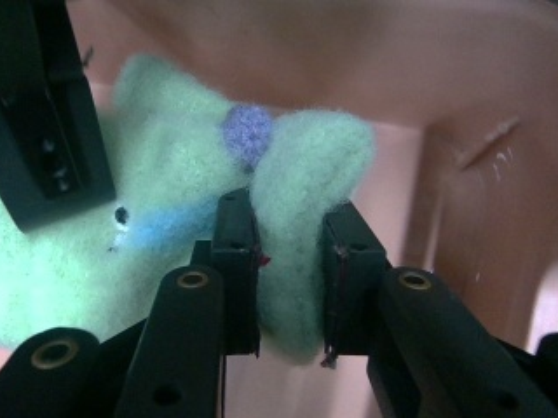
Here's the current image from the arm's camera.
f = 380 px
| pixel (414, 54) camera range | 11 centimeters |
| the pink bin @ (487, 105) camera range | 12 centimeters |
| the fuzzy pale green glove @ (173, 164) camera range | 10 centimeters |
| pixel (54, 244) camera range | 9 centimeters |
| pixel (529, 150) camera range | 11 centimeters |
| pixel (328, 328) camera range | 8 centimeters |
